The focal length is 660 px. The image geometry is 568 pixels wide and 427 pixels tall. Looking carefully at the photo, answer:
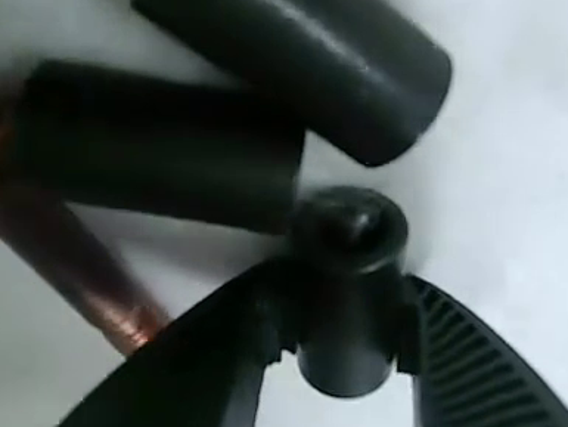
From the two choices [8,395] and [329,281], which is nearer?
[329,281]

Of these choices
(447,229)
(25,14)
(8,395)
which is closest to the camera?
(25,14)

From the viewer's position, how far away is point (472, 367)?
0.318ft

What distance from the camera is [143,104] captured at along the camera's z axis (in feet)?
0.28

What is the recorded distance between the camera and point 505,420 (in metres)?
0.09

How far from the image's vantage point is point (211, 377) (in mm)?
97

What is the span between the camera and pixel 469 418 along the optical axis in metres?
0.09

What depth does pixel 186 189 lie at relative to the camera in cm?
8.5

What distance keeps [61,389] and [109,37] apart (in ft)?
0.26

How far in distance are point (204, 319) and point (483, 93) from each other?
56 millimetres

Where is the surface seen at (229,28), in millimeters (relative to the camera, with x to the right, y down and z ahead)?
(-6, -19, 71)

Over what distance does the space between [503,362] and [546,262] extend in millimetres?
21

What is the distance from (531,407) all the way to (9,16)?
82 mm

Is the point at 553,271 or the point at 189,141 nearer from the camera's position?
the point at 189,141

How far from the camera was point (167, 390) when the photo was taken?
95 millimetres

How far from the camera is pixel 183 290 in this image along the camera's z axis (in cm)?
12.0

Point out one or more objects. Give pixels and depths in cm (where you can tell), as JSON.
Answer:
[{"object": "black sleeve", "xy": [345, 248]}, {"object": "copper bolt", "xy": [64, 254], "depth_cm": 10.4}]

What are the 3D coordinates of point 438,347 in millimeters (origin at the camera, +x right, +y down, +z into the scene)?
(24, 21, 101)
